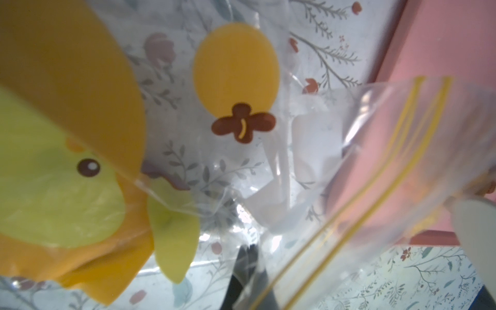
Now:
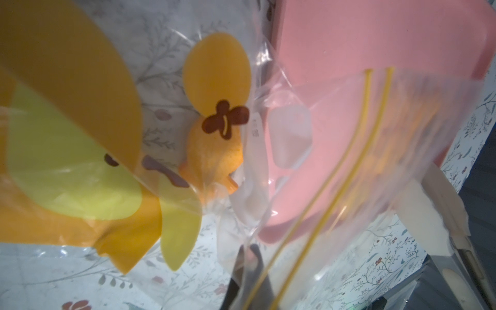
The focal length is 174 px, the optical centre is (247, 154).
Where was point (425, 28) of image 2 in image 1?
out of view
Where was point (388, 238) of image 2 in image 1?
[432, 286]
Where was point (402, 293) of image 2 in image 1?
out of view
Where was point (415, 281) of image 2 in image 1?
out of view
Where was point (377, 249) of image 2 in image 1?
[419, 297]
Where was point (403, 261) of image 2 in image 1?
out of view
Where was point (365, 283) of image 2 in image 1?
out of view
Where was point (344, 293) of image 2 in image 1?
out of view
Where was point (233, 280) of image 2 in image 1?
on the gripper
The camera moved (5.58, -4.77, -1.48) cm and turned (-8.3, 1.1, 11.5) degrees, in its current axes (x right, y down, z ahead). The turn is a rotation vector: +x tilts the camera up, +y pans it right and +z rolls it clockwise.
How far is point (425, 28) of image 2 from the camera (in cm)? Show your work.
Same point in image 1: out of view, so can't triangulate
Estimated depth ≈ 14.9 cm
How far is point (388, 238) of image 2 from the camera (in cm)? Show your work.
Same point in image 1: (432, 286)
Lens distortion: small, but non-square pixels can throw off triangulation
Estimated depth ≈ 29.5 cm
